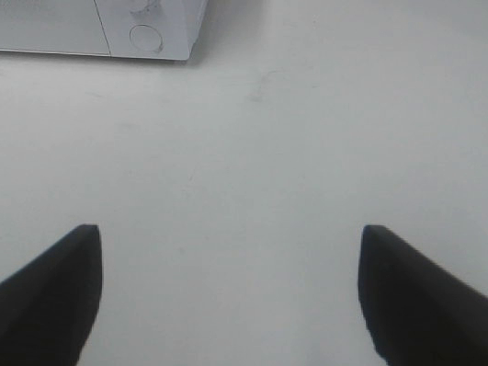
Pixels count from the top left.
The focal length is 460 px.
> I need the width of the round button at pixel (144, 37). Measure in metres.
Around 0.035 m across.
